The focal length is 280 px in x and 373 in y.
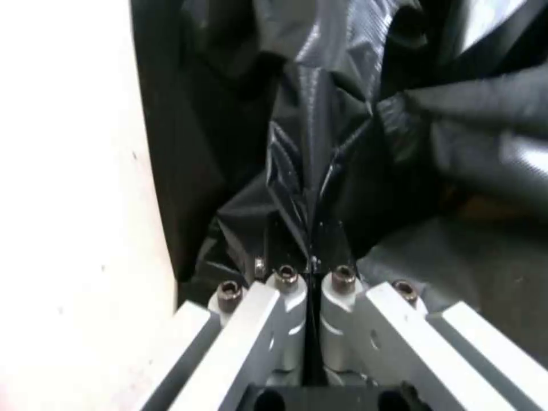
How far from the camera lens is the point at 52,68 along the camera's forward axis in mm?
223
